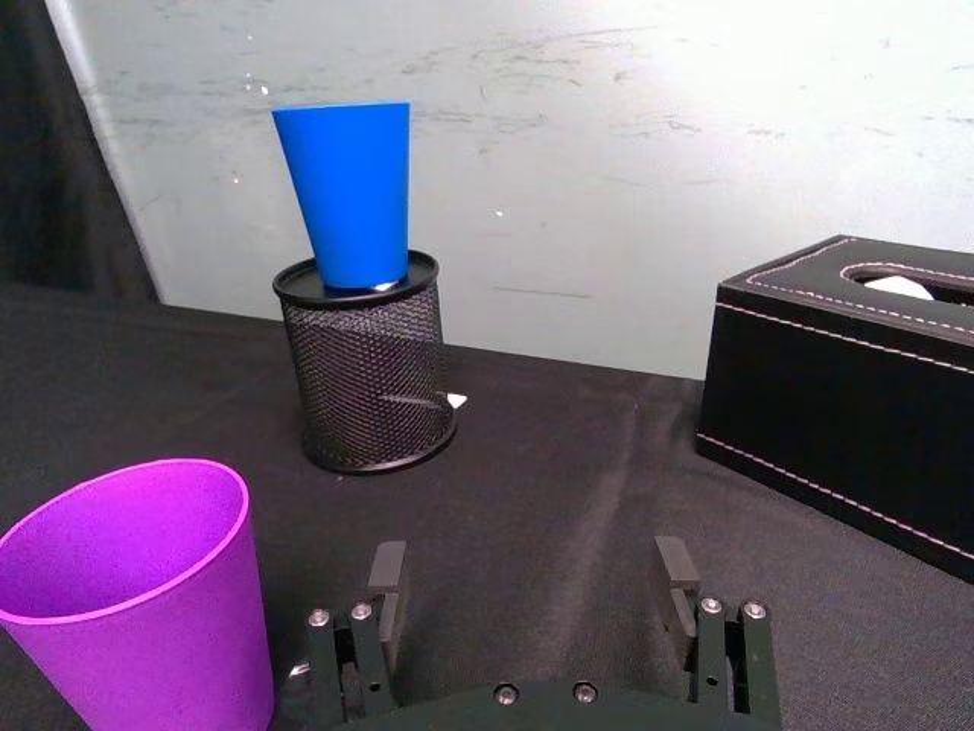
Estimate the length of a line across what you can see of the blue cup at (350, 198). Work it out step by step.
Physical size ≈ 5.2 cm
Endpoints: (298, 201), (409, 196)
Apparent size = √((409 − 298)² + (201 − 196)²) = 111 px
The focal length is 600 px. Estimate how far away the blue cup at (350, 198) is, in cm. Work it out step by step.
Depth = focal length × physical size ÷ apparent size = 600 × 5.2 ÷ 111 = 28.1 cm
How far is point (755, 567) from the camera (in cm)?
24.4
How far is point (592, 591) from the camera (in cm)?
23.7
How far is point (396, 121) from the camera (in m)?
0.264
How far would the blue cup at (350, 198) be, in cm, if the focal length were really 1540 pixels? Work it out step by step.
Depth = focal length × physical size ÷ apparent size = 1540 × 5.2 ÷ 111 = 72.1 cm
